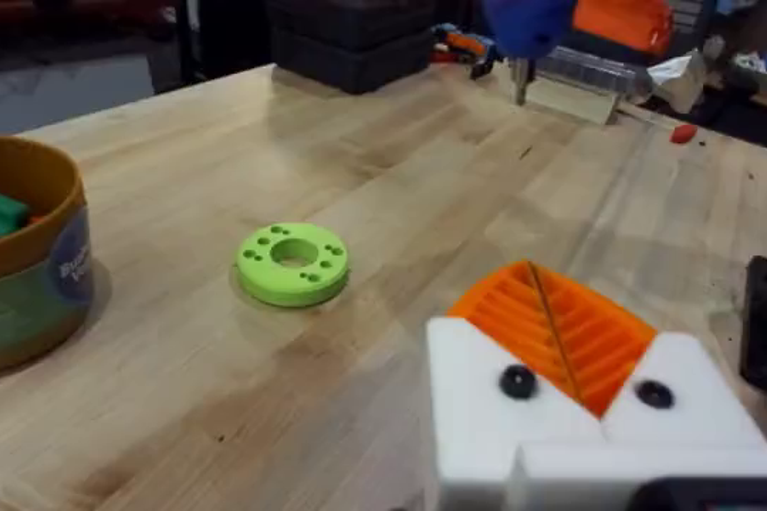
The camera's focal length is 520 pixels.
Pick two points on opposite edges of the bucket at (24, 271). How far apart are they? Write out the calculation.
Real span ≈ 14.6 cm
Opposite edges: (23, 139), (23, 362)
Span in the image = 362 − 139 = 223 px
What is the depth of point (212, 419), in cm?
31.2
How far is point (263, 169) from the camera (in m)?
0.553
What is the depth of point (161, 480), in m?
0.279
